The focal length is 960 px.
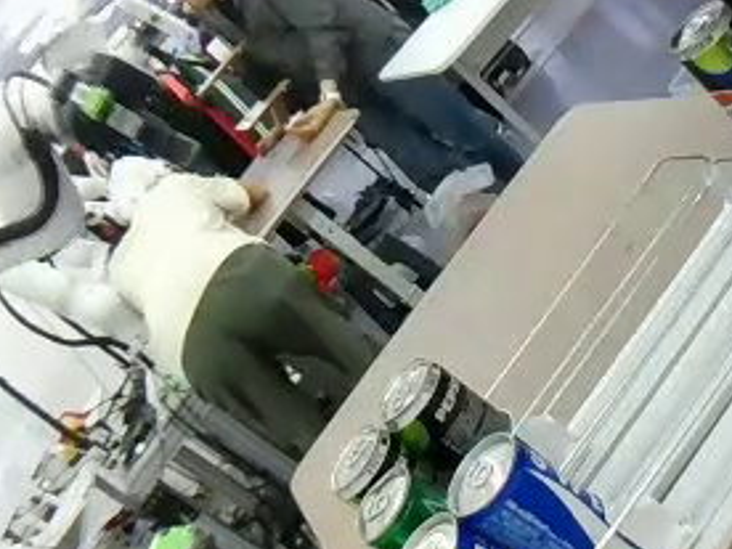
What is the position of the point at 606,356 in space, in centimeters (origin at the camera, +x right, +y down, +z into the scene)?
(18.8, 6.5, 74.1)

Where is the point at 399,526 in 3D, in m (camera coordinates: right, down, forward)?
(0.017, 0.146, 0.549)

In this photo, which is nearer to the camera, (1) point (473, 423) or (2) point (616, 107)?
(1) point (473, 423)

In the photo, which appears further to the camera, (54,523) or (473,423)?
(54,523)

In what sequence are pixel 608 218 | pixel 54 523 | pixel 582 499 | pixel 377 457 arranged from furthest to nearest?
pixel 54 523, pixel 608 218, pixel 377 457, pixel 582 499

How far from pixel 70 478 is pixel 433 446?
100.21 inches

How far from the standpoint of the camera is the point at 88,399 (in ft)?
11.496

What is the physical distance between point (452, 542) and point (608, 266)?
423 millimetres

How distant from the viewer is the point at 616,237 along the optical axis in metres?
0.858

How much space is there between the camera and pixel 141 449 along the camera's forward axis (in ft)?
9.263

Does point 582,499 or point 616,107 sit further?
point 616,107

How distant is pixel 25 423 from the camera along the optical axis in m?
3.049

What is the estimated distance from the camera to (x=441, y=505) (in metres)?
0.570

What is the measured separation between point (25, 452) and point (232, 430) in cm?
78.7

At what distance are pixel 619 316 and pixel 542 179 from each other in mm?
374

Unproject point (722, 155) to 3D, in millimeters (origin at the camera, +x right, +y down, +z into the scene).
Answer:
(308, -105, 793)

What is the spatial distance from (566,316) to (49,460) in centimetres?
260.0

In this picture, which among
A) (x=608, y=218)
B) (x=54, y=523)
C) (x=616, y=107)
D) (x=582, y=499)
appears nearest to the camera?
(x=582, y=499)

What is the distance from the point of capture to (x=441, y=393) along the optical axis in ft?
2.038

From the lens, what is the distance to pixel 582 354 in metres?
0.773

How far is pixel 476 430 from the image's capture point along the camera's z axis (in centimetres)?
63.1

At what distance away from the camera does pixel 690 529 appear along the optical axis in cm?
52.9

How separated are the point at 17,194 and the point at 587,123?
64.6 centimetres
